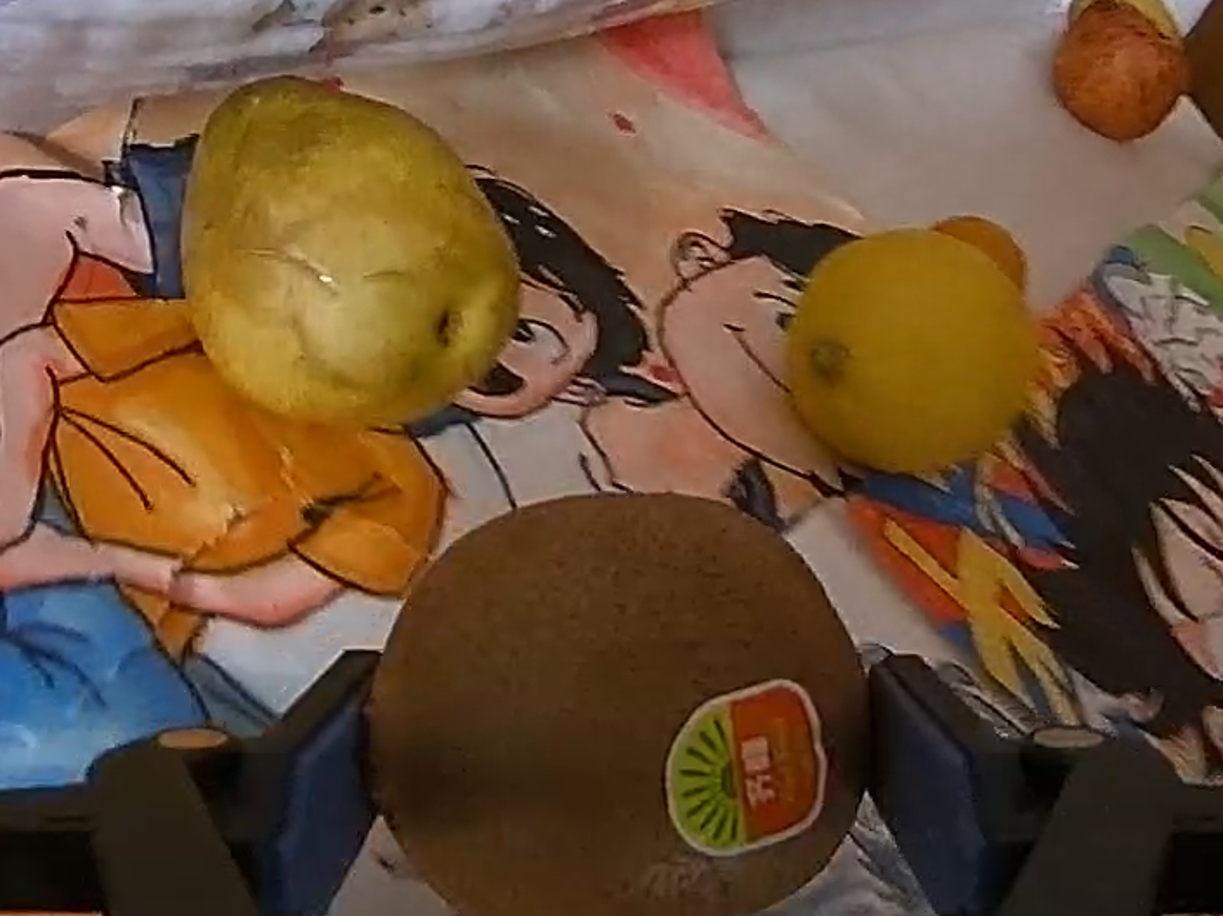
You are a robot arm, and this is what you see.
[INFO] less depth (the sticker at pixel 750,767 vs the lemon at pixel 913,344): the sticker
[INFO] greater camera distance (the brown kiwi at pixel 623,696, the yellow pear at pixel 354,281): the yellow pear
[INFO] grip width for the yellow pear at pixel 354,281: 5.5 centimeters
